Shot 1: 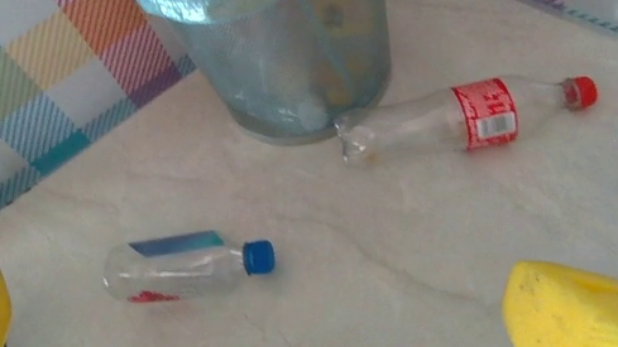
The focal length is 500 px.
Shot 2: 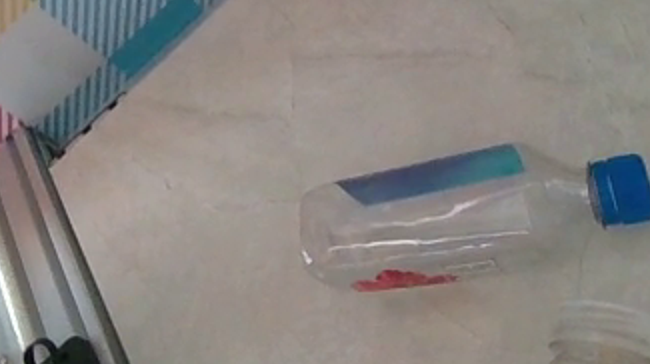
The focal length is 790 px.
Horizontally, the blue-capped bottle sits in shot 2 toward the right.
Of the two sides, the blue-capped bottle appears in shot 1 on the left.
